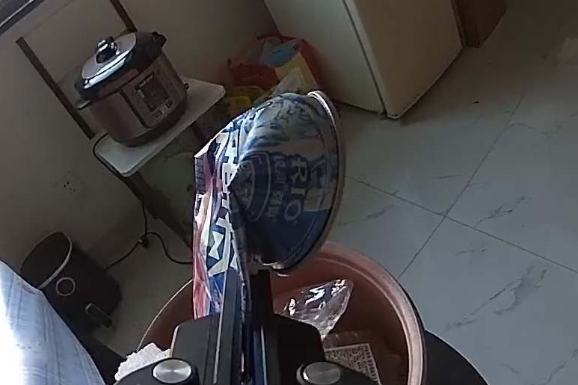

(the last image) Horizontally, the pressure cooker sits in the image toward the left.
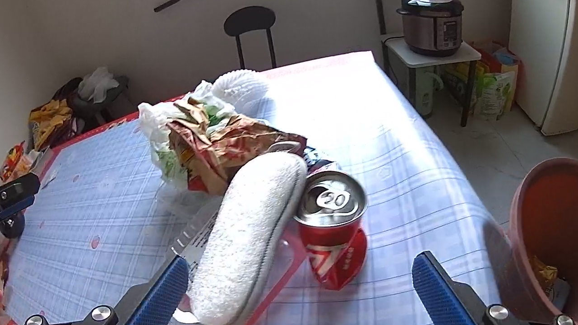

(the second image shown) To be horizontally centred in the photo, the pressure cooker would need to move left.
